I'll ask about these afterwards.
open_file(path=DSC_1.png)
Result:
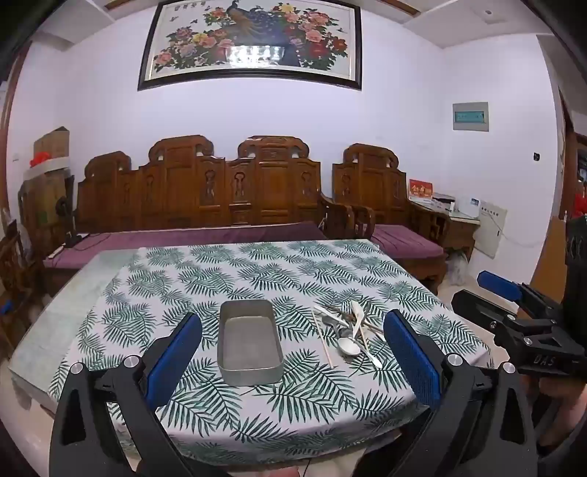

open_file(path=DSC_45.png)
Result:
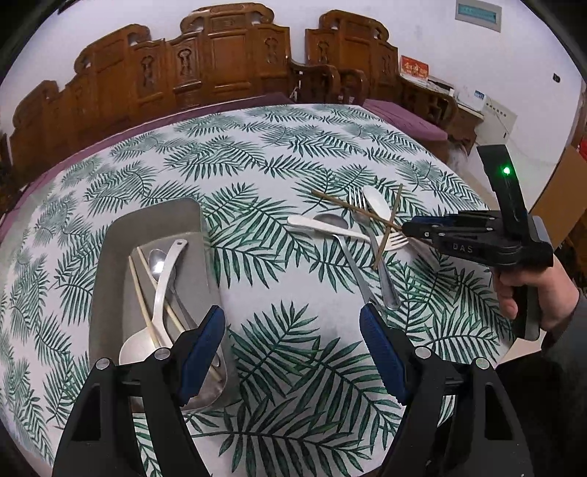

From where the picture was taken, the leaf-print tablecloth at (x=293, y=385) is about 6.6 inches away.
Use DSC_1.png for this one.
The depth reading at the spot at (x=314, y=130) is 61.7 inches.
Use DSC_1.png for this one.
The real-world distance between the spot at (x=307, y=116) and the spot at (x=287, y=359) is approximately 65.3 inches.
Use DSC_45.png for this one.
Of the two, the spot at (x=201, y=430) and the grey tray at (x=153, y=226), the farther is the grey tray at (x=153, y=226).
